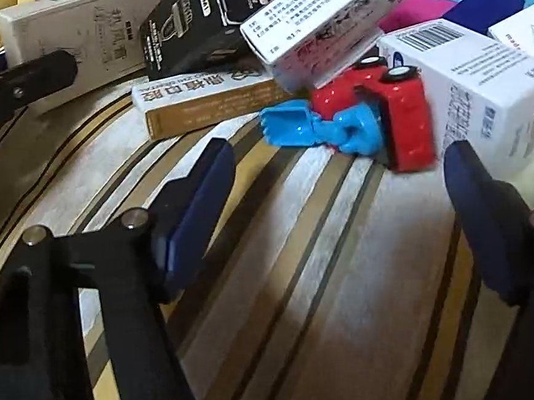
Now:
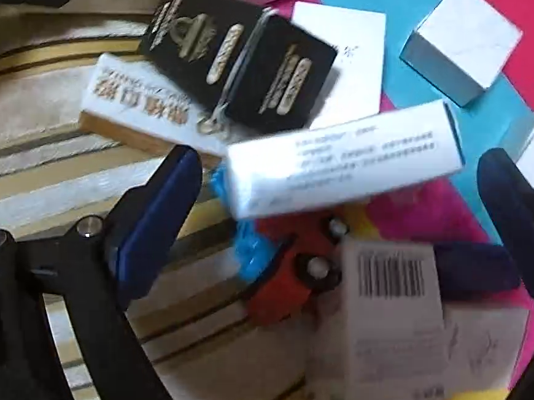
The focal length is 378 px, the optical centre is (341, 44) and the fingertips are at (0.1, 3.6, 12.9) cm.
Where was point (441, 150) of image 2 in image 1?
out of view
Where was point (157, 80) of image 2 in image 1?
[182, 77]
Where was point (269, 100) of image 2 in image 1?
out of view
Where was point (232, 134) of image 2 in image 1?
[258, 72]
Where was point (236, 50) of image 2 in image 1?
out of view
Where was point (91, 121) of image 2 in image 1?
[159, 119]
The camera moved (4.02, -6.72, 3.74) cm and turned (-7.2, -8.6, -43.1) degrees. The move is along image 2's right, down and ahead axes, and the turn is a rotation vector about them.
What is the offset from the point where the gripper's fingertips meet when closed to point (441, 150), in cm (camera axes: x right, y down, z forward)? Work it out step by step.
Match in image 1: out of view, so can't triangulate
Depth ≈ 11.0 cm
Right of the camera ≈ 3.1 cm
Down from the camera ≈ 3.3 cm
From the fingertips = (right, down, depth) - fingertips = (3.1, 3.3, 11.0) - (0.1, 3.6, 12.9) = (3.0, -0.3, -1.9) cm
Between the fingers? maybe
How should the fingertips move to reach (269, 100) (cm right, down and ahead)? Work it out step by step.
Match in image 1: out of view, so can't triangulate
Depth ≈ 11.8 cm
Right of the camera = (x - centre x) × depth / focal length = (269 - 341) × 11.8 / 378 = -2.2 cm
Down from the camera = (y - centre y) × depth / focal length = (100 - 44) × 11.8 / 378 = 1.7 cm
From the fingertips = (right, down, depth) - fingertips = (-2.2, 1.7, 11.8) - (0.1, 3.6, 12.9) = (-2.3, -1.9, -1.1) cm
Between the fingers? no
